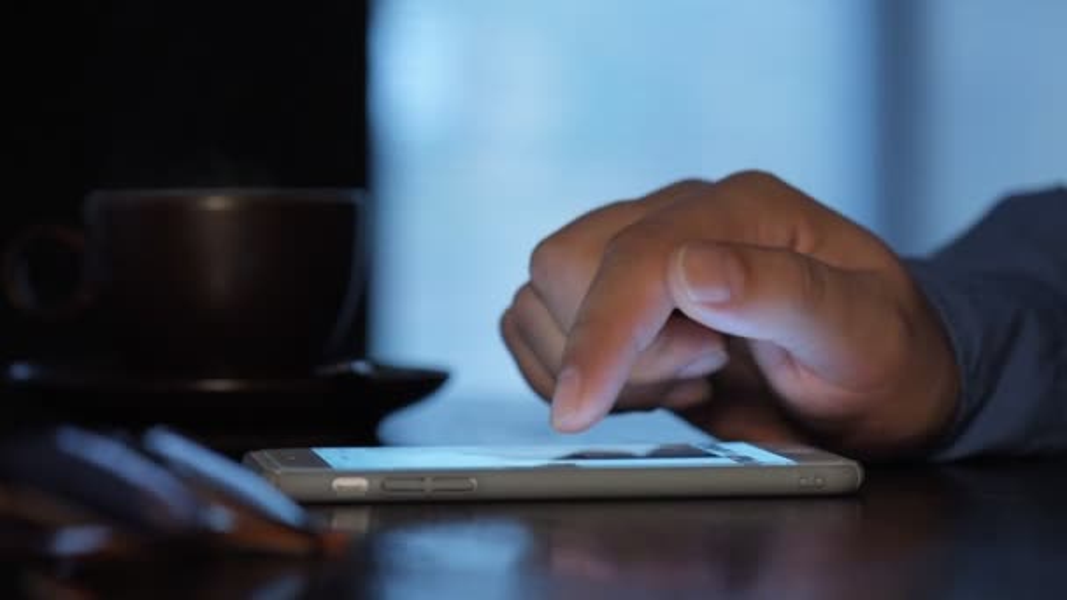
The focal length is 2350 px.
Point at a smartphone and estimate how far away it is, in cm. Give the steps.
Pixel: (553, 474)
Opposite edges: (253, 469), (859, 469)
Size in the image = 859 − 253 = 606 px
Real size ≈ 14.1 cm
Depth = focal length × real size ÷ size in the image = 2350 × 14.1 ÷ 606 = 54.7 cm
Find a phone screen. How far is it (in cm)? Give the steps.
Pixel: (551, 457)
Opposite edges: (320, 457), (790, 460)
Size in the image = √((790 − 320)² + (460 − 457)²) = 470 px
Real size ≈ 11.4 cm
Depth = focal length × real size ÷ size in the image = 2350 × 11.4 ÷ 470 = 57.0 cm
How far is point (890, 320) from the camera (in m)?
0.634
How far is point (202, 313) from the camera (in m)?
0.747
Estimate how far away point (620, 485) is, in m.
0.542
